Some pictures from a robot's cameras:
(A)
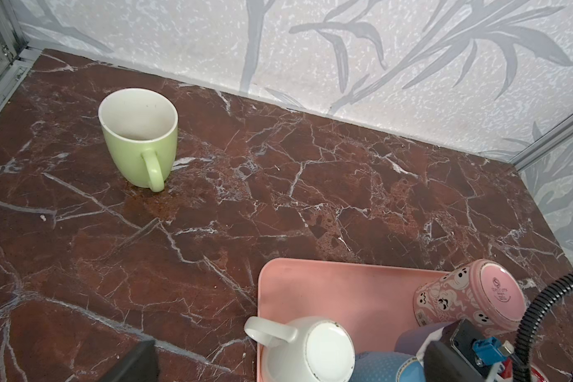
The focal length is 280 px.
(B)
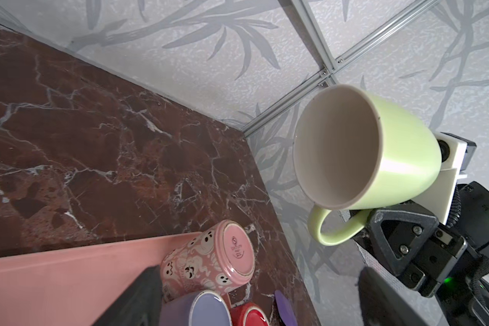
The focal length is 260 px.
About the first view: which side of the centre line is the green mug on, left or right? Left.
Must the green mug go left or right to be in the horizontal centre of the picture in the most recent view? Left.
